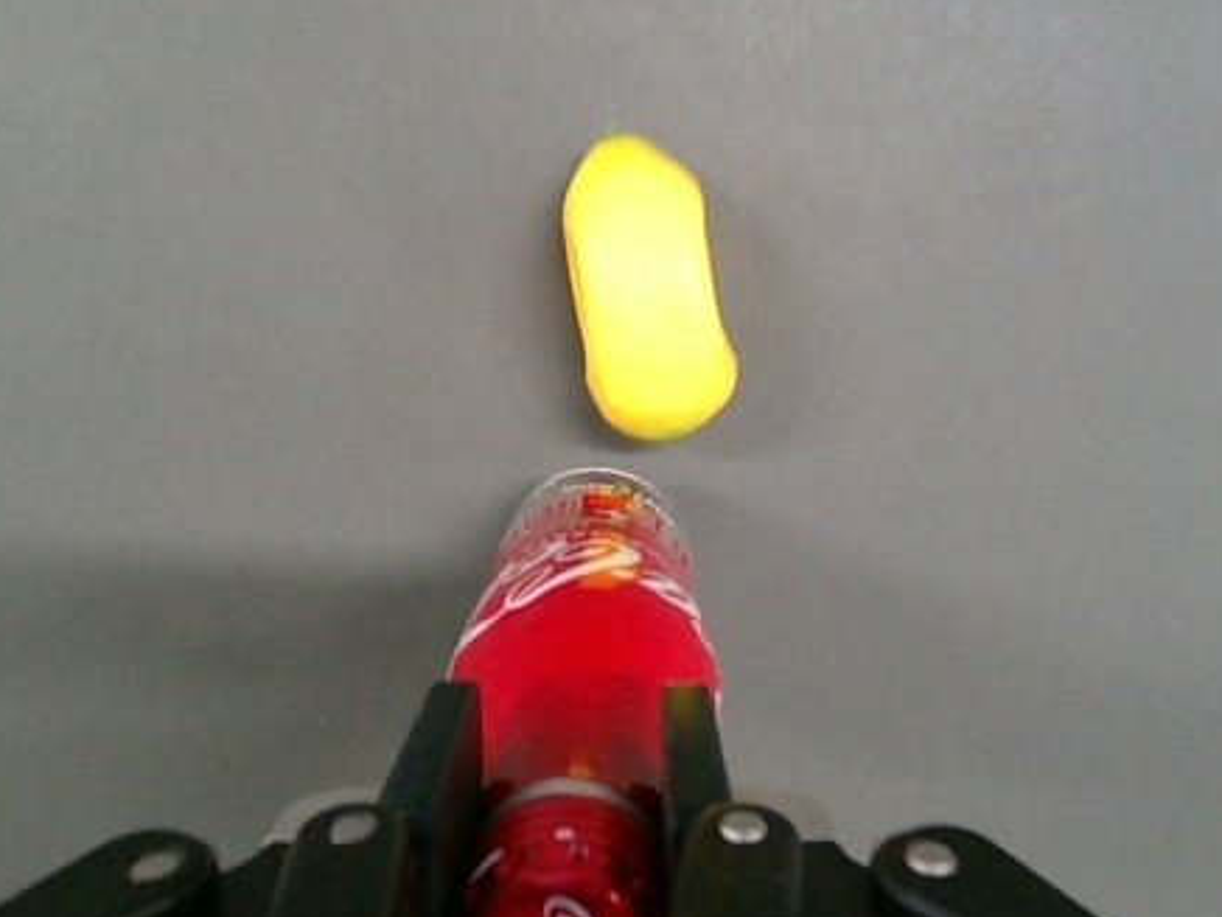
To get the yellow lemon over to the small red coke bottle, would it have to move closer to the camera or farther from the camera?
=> Closer
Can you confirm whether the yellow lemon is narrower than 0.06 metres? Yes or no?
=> Yes
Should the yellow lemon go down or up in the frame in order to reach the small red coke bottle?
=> Down
